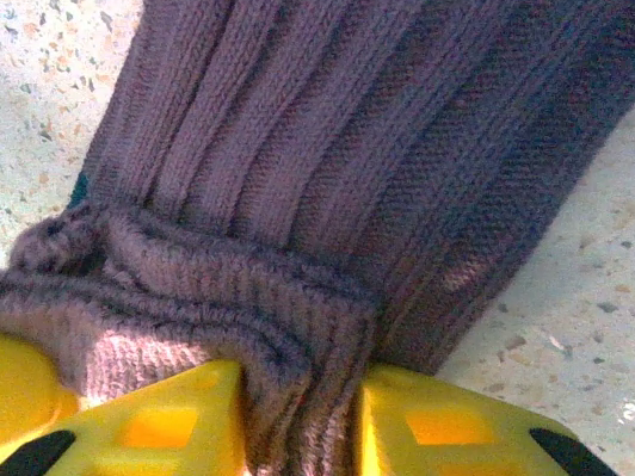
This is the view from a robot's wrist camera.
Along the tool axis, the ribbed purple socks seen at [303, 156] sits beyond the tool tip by 1.3 centimeters.
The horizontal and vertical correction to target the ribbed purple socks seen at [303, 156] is 0.1 centimeters to the right and 4.3 centimeters up.
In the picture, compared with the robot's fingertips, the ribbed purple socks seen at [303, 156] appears higher.
